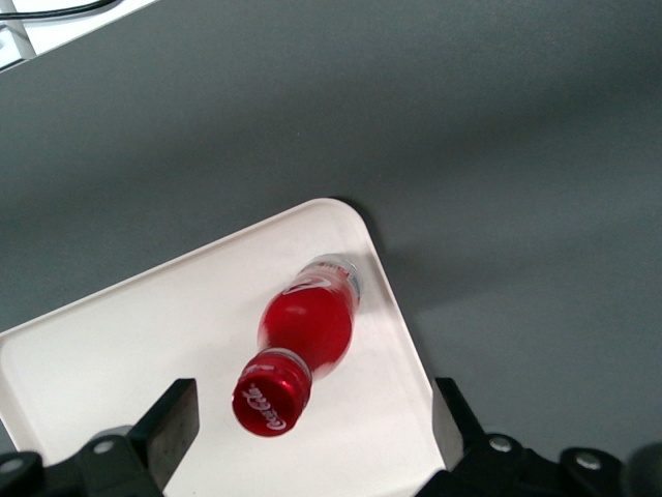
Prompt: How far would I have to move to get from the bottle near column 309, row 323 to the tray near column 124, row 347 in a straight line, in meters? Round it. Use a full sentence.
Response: Between the bottle near column 309, row 323 and the tray near column 124, row 347, the distance is 0.24 m.

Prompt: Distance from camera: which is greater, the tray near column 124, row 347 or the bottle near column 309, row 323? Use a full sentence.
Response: In this photo, of the tray near column 124, row 347 and the bottle near column 309, row 323, the more distant one is the tray.

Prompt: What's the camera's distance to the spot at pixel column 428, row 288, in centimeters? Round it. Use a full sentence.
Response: The spot at pixel column 428, row 288 lies at roughly 33 cm from the camera.

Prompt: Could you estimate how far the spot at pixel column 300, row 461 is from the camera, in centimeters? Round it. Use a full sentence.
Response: The estimated depth of the spot at pixel column 300, row 461 from the camera is 35 cm.

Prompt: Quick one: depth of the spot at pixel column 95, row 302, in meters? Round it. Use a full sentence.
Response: From the lens, the spot at pixel column 95, row 302 is about 0.35 m away.

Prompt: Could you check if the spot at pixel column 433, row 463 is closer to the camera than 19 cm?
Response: no

